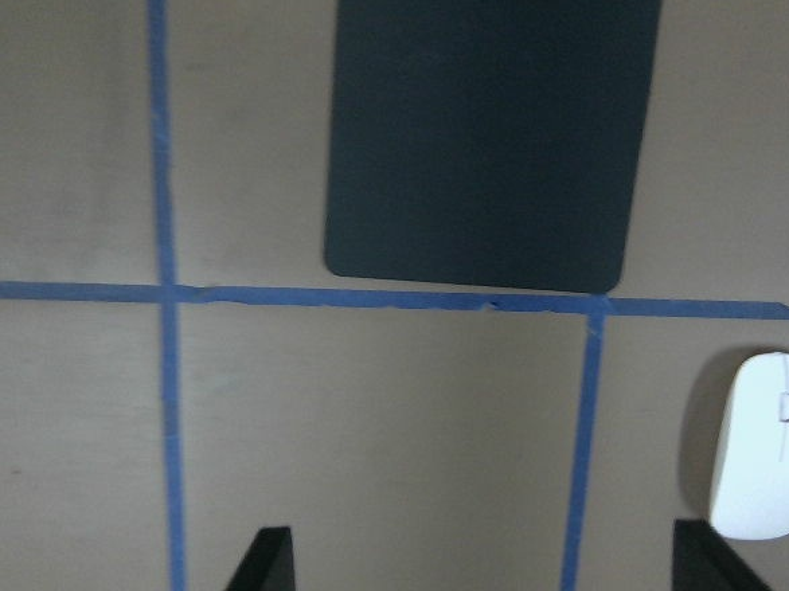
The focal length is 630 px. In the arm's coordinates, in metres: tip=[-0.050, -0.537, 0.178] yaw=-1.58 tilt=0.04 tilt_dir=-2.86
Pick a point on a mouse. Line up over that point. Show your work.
Mouse: pixel (777, 418)
Where the gripper would land: (450, 363)
Error right in the picture ≈ 0.172 m
Error up in the picture ≈ -0.028 m
Picture right, in the arm's axes = (cos(yaw), sin(yaw)) = (cos(-1.58), sin(-1.58)) = (-0.009, -1.000)
Picture up, in the arm's axes = (-sin(yaw), cos(yaw)) = (1.000, -0.009)
Move = error right × picture right + error up × picture up = 0.172 × (-0.009, -1.000) + (-0.028) × (1.000, -0.009) = (-0.030, -0.172) m
Target = tip + move = (-0.050, -0.537) + (-0.030, -0.172) = (-0.080, -0.709) m
Length of the move = √((-0.030)² + (-0.172)²) = 0.175 m
Lined up before the move (within 0.02 m)? 0.175 ≥ 0.02, so no
